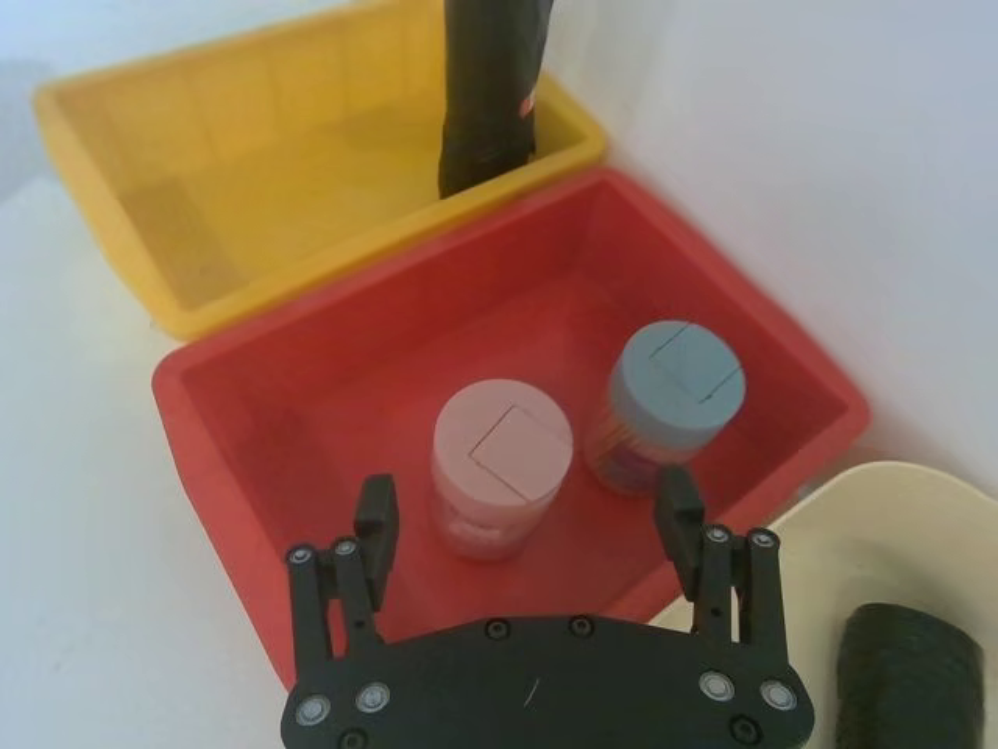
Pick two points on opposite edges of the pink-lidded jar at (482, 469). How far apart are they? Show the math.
Actual size: about 4.7 cm
Endpoints: (432, 469), (568, 469)
Size in pixels = 568 - 432 = 136 px
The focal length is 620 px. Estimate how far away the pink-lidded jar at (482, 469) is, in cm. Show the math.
Depth = focal length * actual size / size in pixels = 620 * 4.7 / 136 = 21.4 cm
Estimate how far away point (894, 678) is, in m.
0.233
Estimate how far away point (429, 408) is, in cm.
30.7
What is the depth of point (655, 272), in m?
0.311
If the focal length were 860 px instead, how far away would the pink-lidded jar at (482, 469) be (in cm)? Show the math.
Depth = focal length * actual size / size in pixels = 860 * 4.7 / 136 = 29.7 cm
